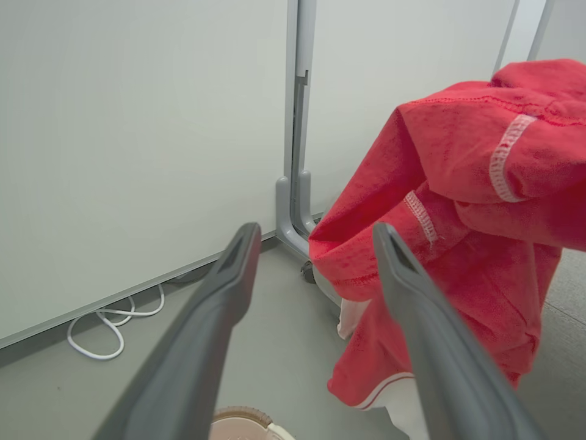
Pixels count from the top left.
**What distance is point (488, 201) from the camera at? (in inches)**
4.4 in

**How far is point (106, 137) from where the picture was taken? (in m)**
0.516 m

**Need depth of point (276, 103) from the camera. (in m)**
0.683 m

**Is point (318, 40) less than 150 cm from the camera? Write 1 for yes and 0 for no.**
1

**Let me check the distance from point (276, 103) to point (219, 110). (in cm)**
14.0 cm

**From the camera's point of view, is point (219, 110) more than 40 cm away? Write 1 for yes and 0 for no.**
1

